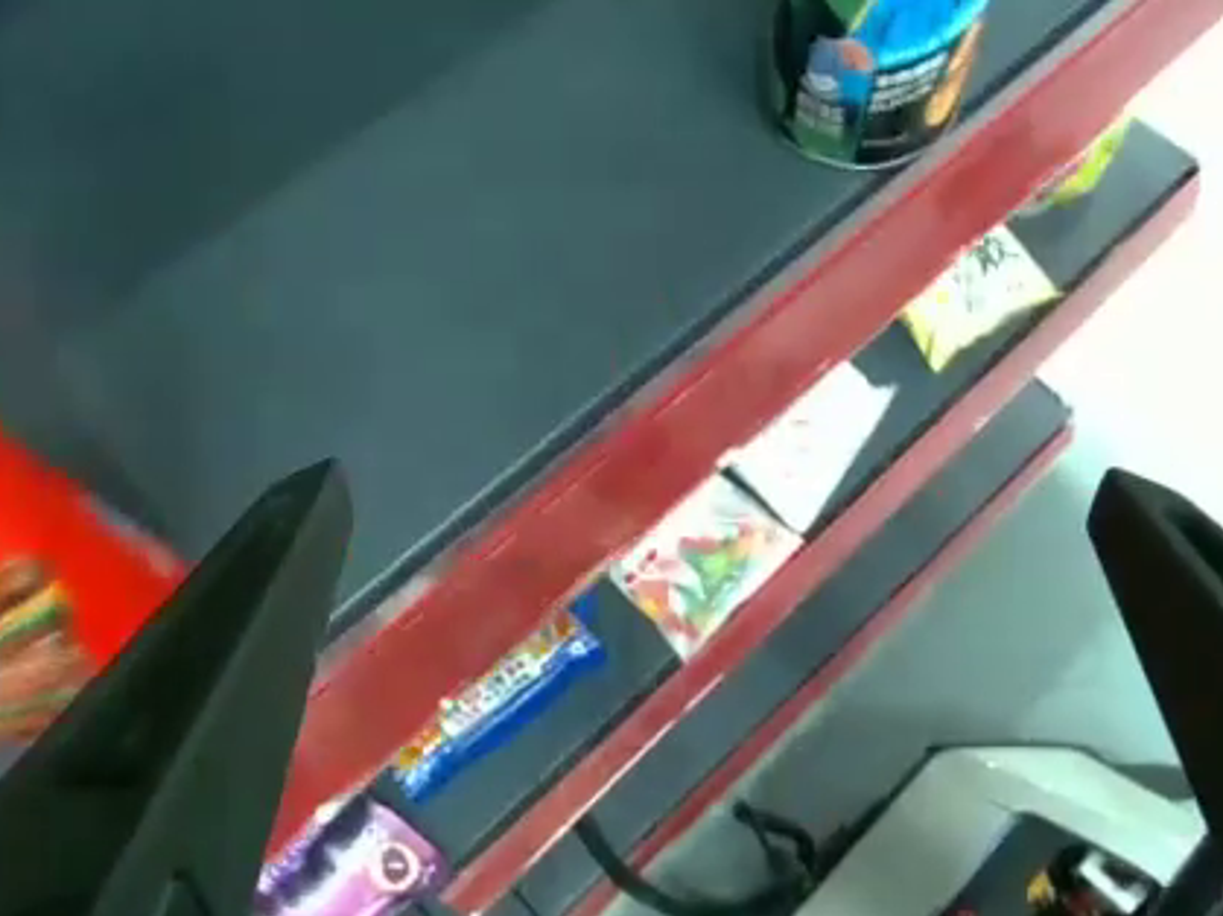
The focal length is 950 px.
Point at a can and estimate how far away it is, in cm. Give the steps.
Location: (874, 56)
Endpoints: (772, 84), (964, 84)
Apparent span = 964 - 772 = 192 px
True span ≈ 5.8 cm
Depth = focal length * true span / apparent span = 950 * 5.8 / 192 = 28.7 cm
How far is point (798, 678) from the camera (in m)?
1.080
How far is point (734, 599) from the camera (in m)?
0.667
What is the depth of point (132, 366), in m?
0.285
